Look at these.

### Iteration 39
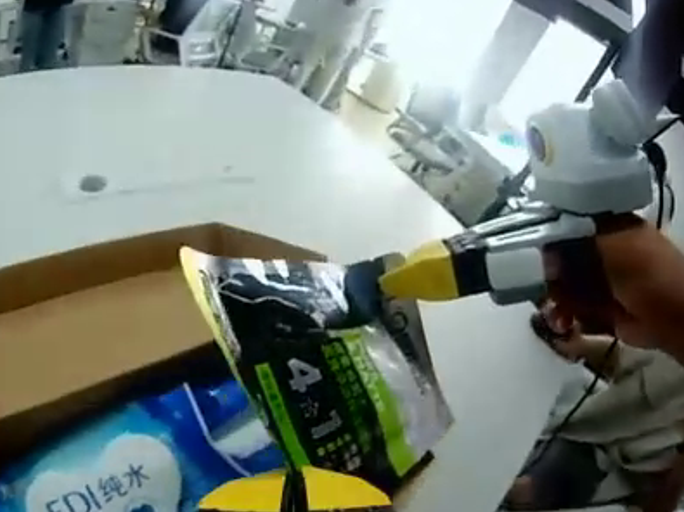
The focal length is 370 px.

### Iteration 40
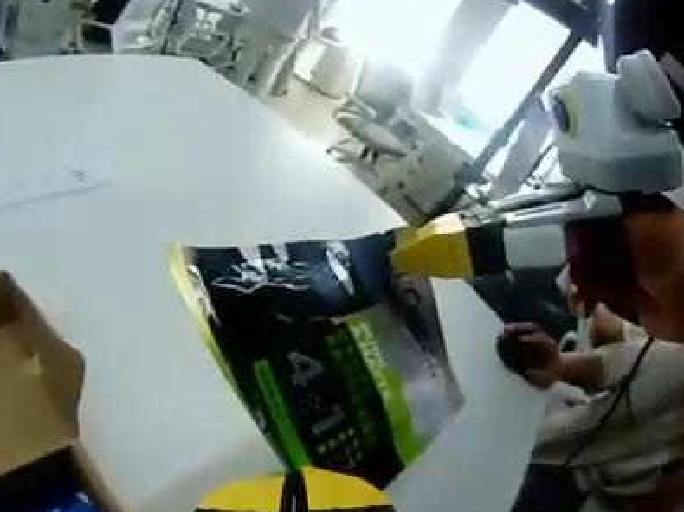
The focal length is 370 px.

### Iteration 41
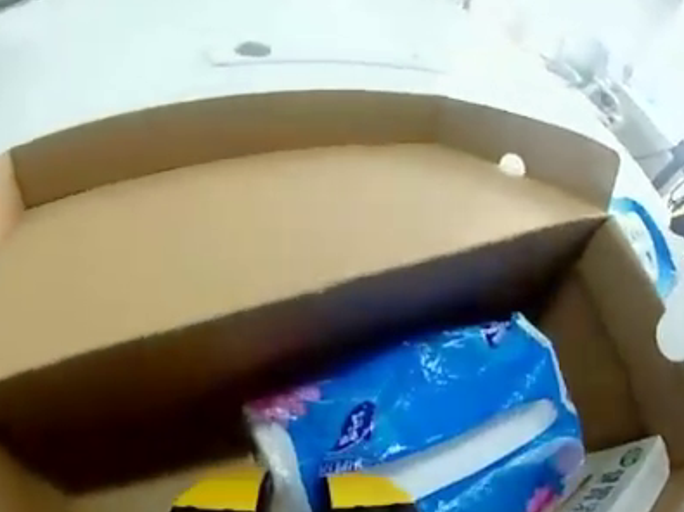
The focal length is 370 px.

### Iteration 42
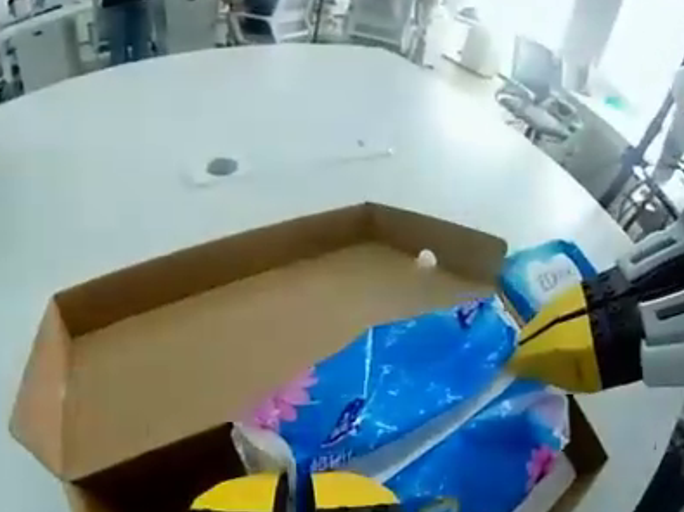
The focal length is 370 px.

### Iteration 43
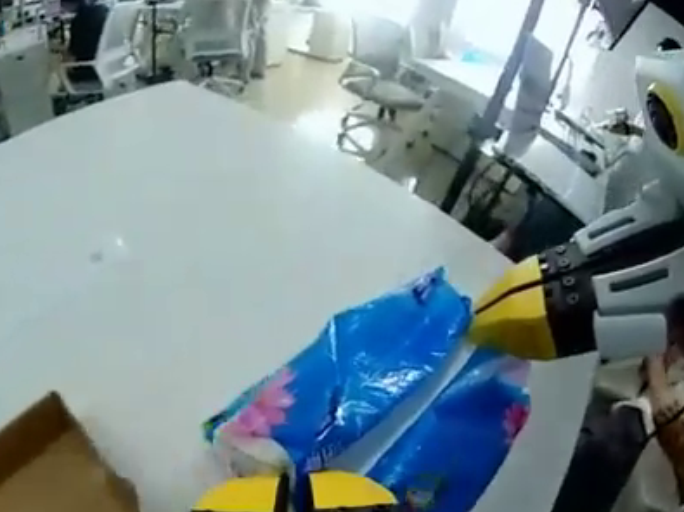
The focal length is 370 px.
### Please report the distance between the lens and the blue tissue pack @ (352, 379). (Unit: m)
~0.122 m

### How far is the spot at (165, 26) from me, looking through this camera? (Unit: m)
~2.523 m

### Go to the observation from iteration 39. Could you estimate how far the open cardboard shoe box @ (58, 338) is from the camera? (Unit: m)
~0.197 m

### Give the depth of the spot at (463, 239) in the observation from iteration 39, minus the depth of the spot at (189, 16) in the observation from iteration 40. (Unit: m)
-2.141 m

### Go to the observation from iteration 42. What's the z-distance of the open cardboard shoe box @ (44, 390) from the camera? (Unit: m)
~0.139 m

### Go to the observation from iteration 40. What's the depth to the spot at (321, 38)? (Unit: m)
~3.786 m

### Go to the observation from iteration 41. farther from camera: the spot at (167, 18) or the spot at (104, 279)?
The spot at (167, 18)

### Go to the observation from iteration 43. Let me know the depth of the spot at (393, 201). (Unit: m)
~0.609 m

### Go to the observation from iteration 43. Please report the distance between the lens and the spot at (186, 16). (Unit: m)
~2.262 m

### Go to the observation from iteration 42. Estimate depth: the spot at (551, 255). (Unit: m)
~0.384 m

